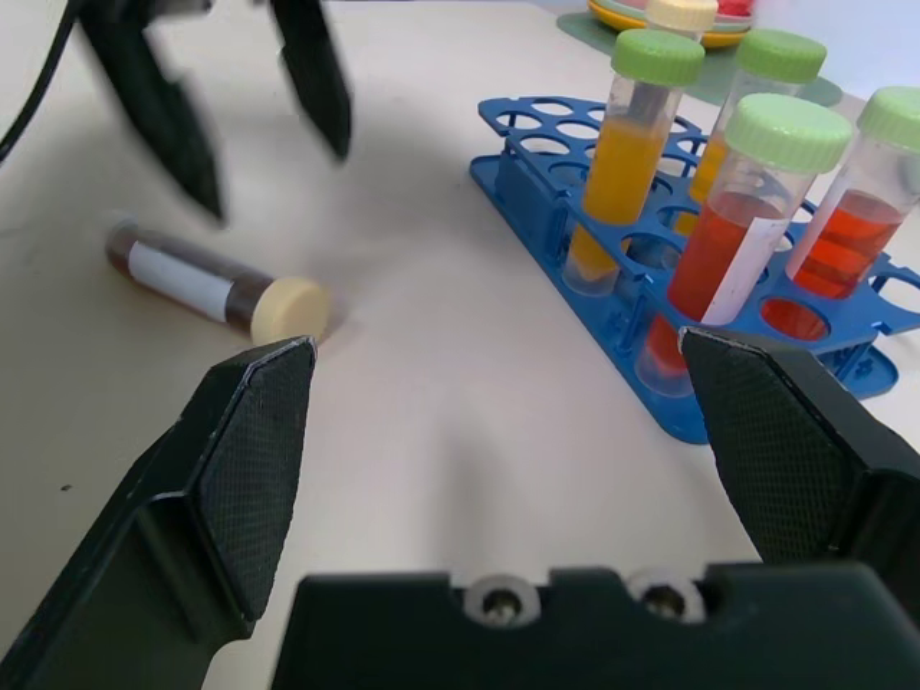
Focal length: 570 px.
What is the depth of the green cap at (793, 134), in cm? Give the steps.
True size ≈ 3.2 cm
Edges: (730, 117), (843, 149)
Size in the image = √((843 - 730)² + (149 - 117)²) = 117 px
Depth = focal length × true size / size in the image = 570 × 3.2 / 117 = 15.6 cm
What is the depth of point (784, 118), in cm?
16.2
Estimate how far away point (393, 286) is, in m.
0.263
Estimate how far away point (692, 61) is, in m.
0.203
